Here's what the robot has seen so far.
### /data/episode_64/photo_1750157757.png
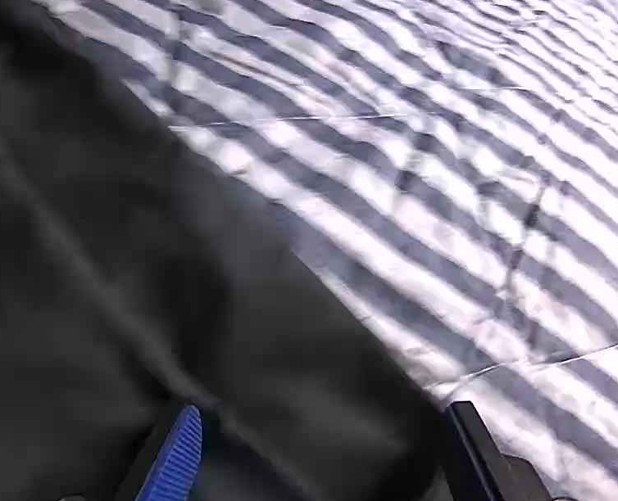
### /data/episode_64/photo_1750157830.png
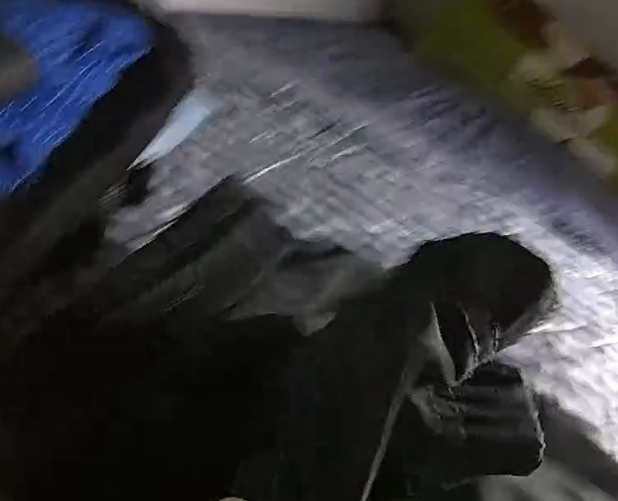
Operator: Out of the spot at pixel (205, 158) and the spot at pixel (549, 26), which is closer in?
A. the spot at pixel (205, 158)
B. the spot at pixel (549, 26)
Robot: A
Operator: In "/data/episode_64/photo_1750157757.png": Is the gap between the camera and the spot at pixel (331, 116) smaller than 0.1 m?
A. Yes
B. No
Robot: B
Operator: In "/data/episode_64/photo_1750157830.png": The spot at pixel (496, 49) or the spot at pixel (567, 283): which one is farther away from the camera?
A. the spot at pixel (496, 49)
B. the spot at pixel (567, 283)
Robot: A
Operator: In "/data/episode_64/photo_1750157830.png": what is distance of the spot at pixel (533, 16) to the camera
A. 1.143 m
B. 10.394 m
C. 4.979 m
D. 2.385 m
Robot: A
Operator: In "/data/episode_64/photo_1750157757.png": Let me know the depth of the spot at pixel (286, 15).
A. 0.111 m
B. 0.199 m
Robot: B
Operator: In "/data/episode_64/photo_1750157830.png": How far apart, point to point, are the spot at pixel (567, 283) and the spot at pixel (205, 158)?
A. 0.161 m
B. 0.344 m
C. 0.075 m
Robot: B
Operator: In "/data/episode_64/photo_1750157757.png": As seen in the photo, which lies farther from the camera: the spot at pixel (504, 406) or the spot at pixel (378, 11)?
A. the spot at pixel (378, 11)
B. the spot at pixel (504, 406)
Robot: A
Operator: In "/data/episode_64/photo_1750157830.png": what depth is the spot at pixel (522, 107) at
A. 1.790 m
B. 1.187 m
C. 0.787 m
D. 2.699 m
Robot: B
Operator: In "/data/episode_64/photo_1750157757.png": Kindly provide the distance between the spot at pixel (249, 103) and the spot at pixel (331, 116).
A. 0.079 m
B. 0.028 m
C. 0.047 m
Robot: B
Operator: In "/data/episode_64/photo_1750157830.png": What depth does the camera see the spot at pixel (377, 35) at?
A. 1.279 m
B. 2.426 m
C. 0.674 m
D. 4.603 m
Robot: A
